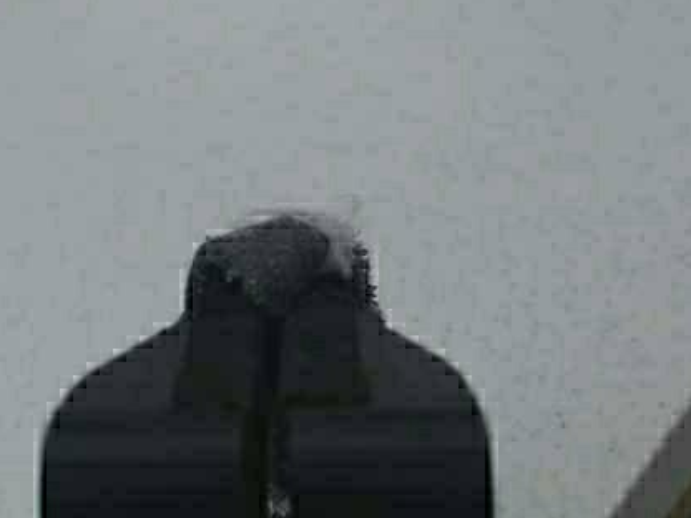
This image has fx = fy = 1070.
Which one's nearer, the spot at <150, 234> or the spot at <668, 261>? The spot at <668, 261>.
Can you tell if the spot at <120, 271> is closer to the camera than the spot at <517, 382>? No.
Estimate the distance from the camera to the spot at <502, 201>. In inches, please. 16.0 in.
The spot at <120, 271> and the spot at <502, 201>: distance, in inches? 6.6 in.
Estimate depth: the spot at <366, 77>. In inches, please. 19.8 in.
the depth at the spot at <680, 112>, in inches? 15.9 in.
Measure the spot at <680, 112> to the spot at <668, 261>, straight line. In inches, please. 3.1 in.
